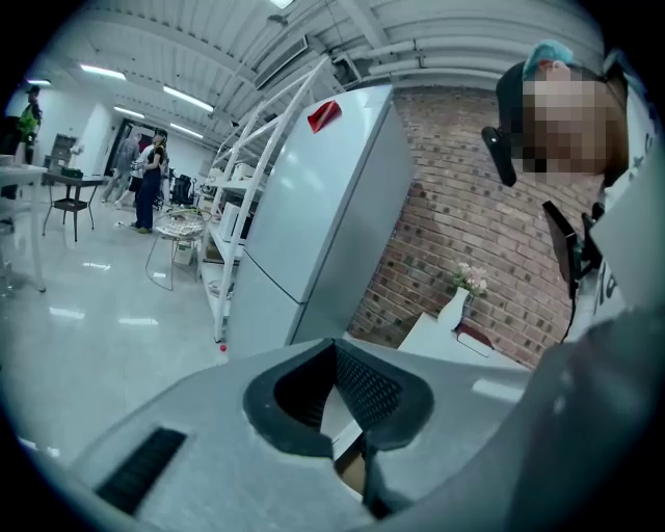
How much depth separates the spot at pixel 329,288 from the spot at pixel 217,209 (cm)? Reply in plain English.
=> About 78.4 cm further away.
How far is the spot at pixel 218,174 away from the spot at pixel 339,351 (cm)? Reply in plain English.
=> I get 281.9 cm.
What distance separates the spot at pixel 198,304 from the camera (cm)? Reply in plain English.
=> About 108.9 cm from the camera.
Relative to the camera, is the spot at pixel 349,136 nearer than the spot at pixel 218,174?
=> yes
